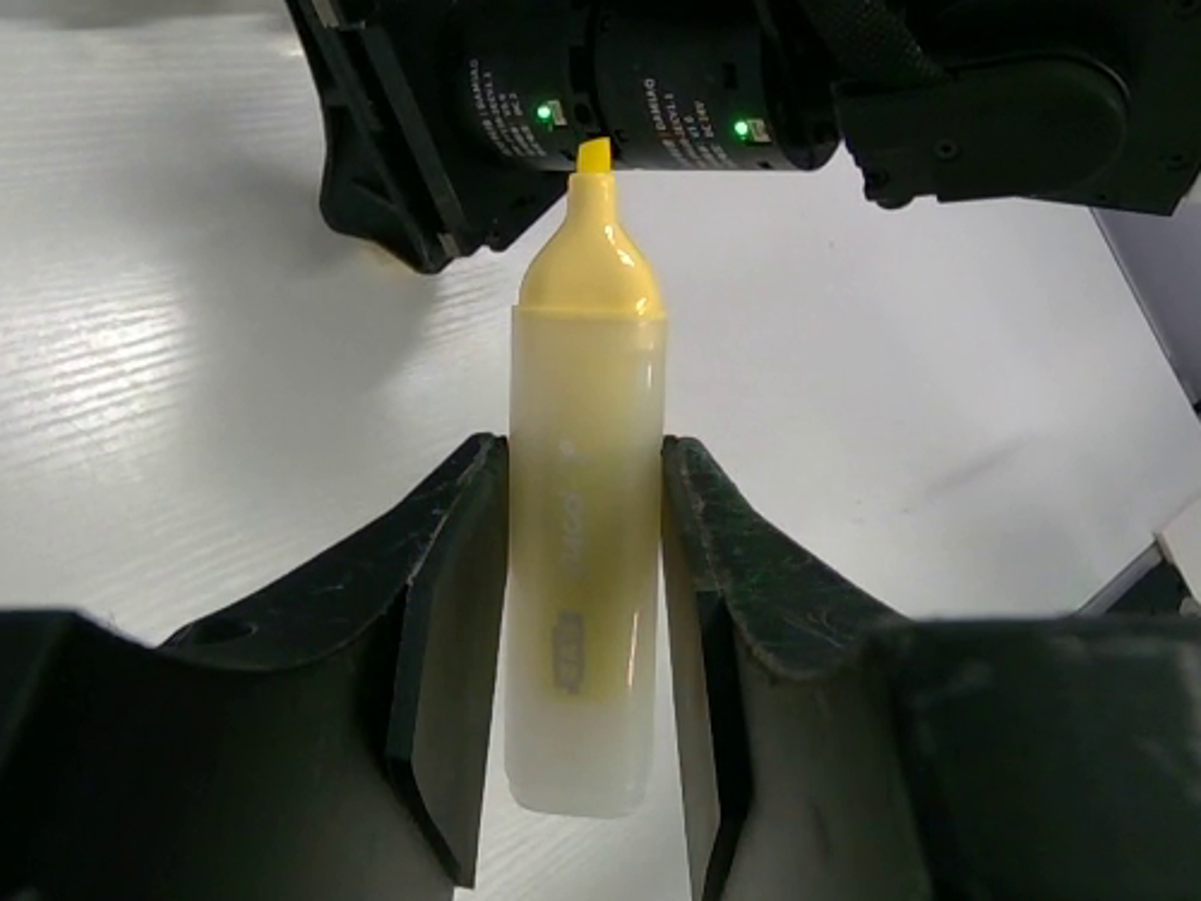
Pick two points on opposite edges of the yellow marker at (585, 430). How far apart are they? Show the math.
Physical size ≈ 10.4 cm
Endpoints: (574, 812), (594, 140)
Size in pixels = √((594 - 574)² + (812 - 140)²) = 672 px
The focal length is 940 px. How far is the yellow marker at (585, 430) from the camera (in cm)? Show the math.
Depth = focal length × physical size / size in pixels = 940 × 10.4 / 672 = 14.5 cm
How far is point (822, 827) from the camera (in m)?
0.041
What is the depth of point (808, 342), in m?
0.479
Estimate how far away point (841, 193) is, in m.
0.535
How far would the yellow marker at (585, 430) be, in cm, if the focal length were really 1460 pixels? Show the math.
Depth = focal length × physical size / size in pixels = 1460 × 10.4 / 672 = 22.6 cm
